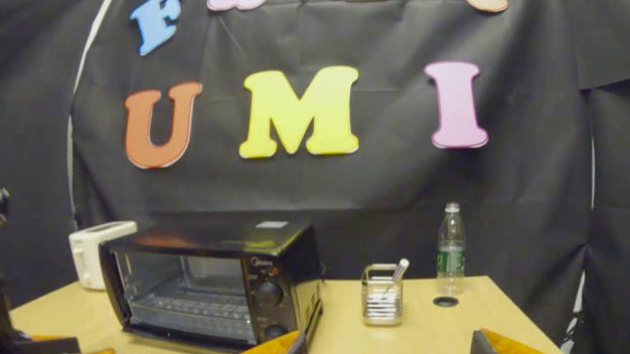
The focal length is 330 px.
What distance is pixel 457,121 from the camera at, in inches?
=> about 33.4in
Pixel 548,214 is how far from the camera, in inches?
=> about 30.5in
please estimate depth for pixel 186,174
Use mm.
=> about 971mm
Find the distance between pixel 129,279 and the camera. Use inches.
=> about 18.1in
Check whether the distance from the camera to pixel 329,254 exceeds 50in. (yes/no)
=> no
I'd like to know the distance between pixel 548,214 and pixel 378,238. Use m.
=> about 0.532m
